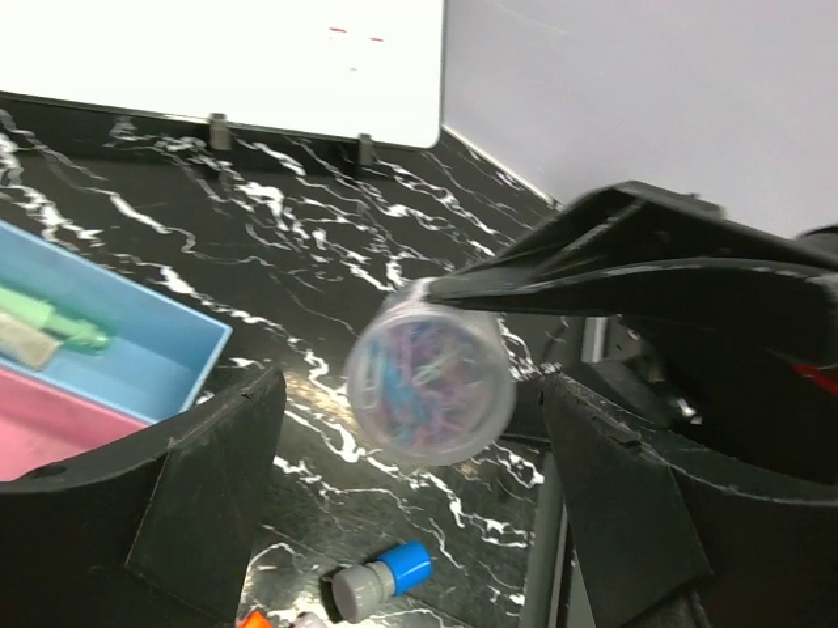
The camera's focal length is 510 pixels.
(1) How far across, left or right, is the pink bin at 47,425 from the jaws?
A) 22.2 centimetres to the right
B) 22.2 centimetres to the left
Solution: B)
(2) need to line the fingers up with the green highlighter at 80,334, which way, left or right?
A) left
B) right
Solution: A)
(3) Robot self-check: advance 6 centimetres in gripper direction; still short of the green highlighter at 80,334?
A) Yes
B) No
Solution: A)
